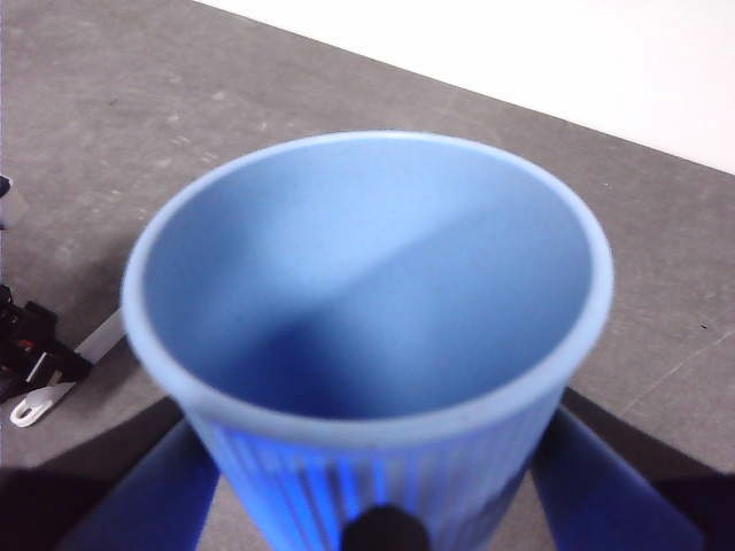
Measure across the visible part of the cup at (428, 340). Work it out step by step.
Real size ≈ 6.1 cm
Endpoints: (130, 340), (595, 340)
Apparent size = 595 - 130 = 465 px
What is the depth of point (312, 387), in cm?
14.0
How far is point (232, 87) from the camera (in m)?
0.661
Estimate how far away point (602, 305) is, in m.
0.070
